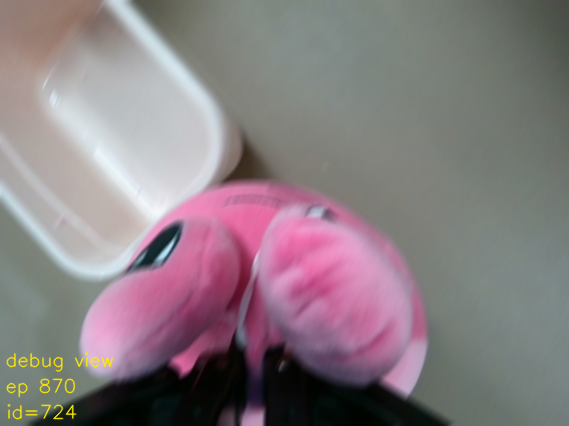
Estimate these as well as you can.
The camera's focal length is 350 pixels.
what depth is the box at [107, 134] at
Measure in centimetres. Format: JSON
{"result_cm": 47.4}
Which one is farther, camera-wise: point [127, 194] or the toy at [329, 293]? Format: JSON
{"result": "point [127, 194]"}
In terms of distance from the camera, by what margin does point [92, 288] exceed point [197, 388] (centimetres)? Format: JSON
{"result_cm": 42.1}
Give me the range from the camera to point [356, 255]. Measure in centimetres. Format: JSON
{"result_cm": 10.4}
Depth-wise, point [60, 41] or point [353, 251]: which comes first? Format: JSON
{"result": "point [353, 251]"}
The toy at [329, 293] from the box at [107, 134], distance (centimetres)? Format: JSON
{"result_cm": 47.7}
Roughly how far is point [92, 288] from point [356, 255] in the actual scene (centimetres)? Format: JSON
{"result_cm": 53.9}
